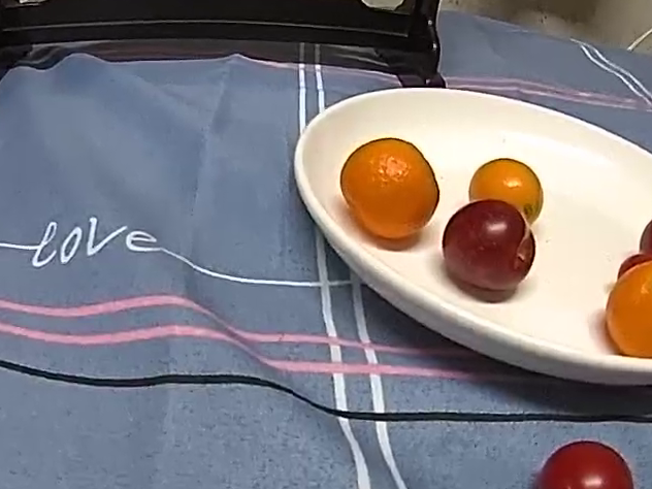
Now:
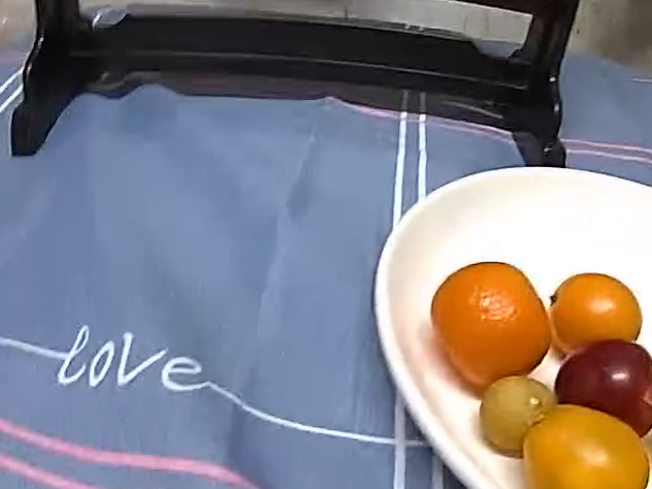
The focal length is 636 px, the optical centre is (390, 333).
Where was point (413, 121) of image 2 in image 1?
[310, 69]
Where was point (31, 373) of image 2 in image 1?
[7, 264]
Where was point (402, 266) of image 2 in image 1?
[314, 154]
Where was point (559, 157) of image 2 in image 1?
[438, 84]
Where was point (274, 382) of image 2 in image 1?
[215, 249]
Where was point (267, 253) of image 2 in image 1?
[198, 163]
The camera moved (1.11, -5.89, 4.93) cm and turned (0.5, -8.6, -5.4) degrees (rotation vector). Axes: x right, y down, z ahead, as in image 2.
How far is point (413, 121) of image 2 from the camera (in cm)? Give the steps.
Same point in image 1: (310, 69)
Lens distortion: too large to triangulate
Depth ≈ 42.3 cm
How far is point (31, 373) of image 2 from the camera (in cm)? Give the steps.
Same point in image 1: (7, 264)
Lens distortion: too large to triangulate
Depth ≈ 21.6 cm
